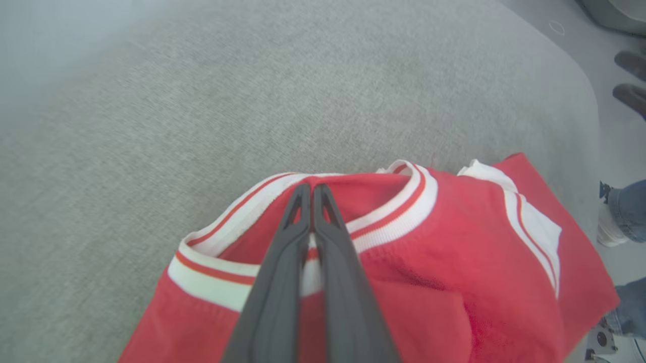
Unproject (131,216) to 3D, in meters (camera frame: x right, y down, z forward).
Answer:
(-0.118, 0.026, 0.151)

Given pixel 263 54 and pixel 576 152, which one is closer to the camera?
pixel 263 54

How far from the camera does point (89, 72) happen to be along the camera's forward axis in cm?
19.4

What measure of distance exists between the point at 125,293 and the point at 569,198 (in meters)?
0.378

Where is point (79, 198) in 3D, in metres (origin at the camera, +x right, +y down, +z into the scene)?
(-0.154, 0.015, 0.151)

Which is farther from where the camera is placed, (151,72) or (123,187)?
(151,72)

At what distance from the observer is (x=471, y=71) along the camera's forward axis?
0.264 meters

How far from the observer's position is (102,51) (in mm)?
206

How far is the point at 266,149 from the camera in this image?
18.1 cm

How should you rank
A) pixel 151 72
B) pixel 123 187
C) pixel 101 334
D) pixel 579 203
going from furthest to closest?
pixel 579 203
pixel 151 72
pixel 123 187
pixel 101 334

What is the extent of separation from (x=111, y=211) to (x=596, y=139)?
0.493m

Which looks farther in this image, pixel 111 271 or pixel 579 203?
pixel 579 203

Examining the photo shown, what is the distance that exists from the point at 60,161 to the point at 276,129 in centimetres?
14.8

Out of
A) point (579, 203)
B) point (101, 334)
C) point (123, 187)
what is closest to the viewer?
point (101, 334)

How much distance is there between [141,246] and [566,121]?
0.432 meters

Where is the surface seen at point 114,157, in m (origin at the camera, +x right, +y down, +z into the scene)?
(-0.141, -0.012, 0.164)

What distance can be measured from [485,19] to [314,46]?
0.838 feet

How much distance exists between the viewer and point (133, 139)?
0.171 metres

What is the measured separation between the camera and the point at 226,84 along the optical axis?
7.85 inches

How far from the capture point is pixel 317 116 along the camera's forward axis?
200 millimetres

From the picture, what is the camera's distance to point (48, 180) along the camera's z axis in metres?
0.153

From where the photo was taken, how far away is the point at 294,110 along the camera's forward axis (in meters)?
0.198

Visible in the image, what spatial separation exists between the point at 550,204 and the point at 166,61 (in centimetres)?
33.6
